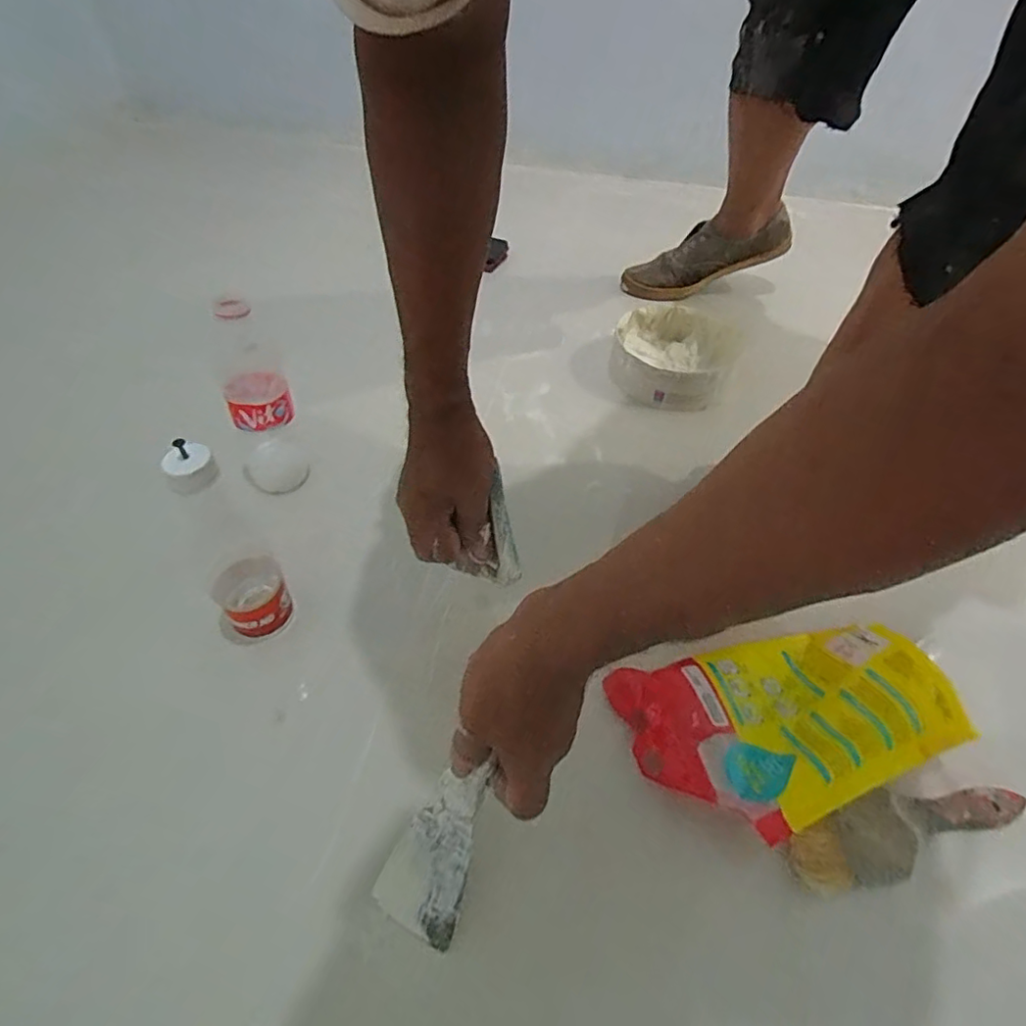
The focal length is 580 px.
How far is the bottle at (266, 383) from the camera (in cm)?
62.0
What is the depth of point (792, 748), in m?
0.439
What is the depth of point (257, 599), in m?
0.499
